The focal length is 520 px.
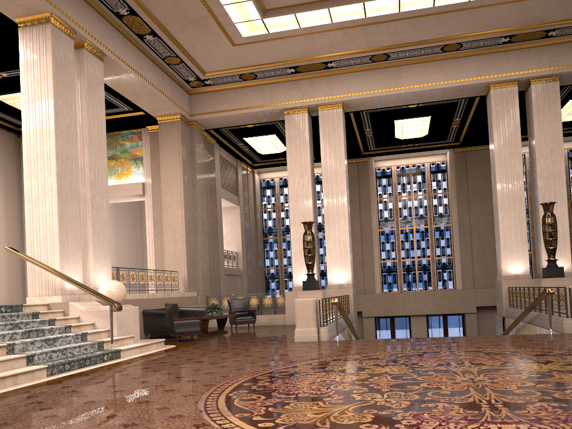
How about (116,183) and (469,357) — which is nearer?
(469,357)

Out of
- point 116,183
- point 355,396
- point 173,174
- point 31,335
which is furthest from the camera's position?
point 116,183

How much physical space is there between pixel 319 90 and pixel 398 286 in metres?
9.65

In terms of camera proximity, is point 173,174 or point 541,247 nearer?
point 541,247

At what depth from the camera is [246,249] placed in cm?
2111

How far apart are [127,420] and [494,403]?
9.42 feet

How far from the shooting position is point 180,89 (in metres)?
15.7

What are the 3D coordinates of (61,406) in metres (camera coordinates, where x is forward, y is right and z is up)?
(4.56, -2.05, -1.75)

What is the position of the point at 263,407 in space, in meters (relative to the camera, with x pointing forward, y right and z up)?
(4.14, -0.19, -1.60)

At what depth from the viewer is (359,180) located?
71.7ft

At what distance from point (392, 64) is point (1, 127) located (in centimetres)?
1177

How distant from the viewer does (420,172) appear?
21951 mm

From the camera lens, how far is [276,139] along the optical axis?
19.0 m

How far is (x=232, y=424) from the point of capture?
3651 mm

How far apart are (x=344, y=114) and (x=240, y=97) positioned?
10.3 ft

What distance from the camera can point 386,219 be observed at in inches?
865

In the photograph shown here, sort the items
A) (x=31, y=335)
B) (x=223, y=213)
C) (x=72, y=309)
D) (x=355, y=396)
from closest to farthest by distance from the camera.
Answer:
(x=355, y=396) < (x=31, y=335) < (x=72, y=309) < (x=223, y=213)

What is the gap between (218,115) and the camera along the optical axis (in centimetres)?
1608

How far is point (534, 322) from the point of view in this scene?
34.6ft

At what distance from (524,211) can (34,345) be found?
1218 centimetres

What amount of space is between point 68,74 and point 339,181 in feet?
24.9

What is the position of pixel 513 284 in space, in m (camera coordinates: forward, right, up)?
(13.46, 5.99, -1.85)

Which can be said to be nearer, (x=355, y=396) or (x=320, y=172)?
(x=355, y=396)
